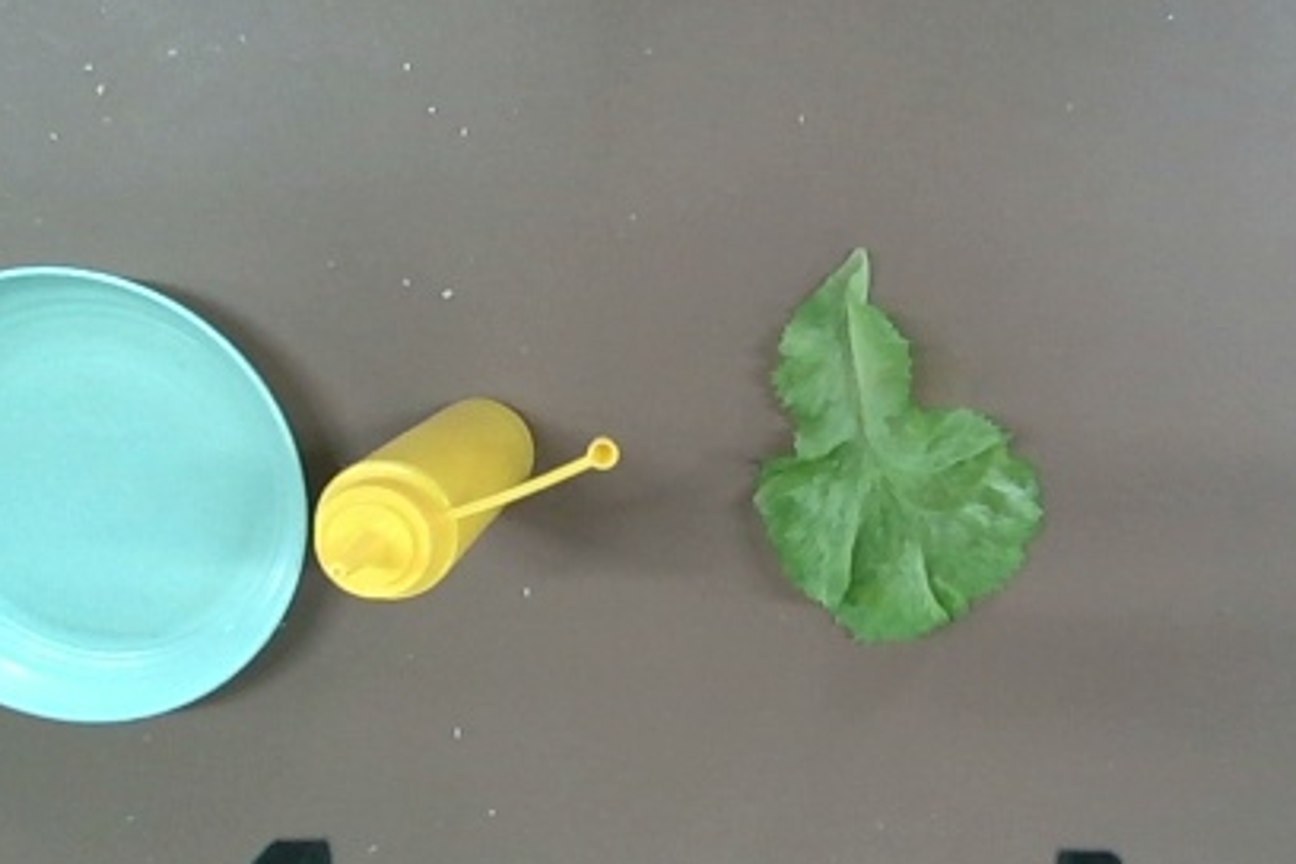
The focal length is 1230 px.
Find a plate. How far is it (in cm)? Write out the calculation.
Pixel: (68, 481)
Opposite edges: (69, 268), (69, 719)
Apparent size = 719 - 268 = 451 px
Physical size: about 19.7 cm
Distance = focal length * physical size / apparent size = 1230 * 19.7 / 451 = 53.7 cm
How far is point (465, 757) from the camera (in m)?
0.57
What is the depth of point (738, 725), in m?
0.57
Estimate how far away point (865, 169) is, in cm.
52.2
